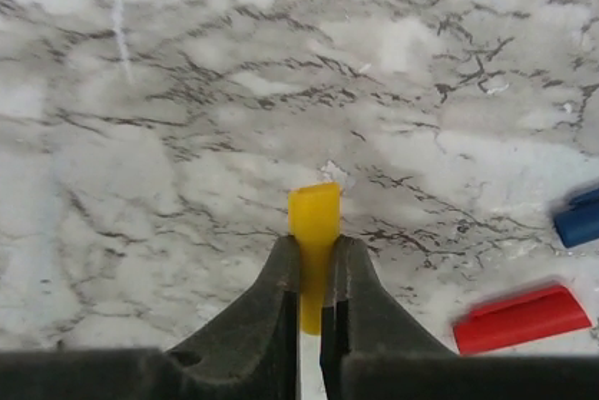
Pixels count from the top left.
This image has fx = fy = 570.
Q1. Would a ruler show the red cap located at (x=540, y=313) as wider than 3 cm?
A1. No

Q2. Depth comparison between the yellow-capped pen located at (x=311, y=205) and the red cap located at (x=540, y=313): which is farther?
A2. The red cap

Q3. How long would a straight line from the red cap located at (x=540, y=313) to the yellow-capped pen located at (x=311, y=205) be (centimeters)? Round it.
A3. 9 cm

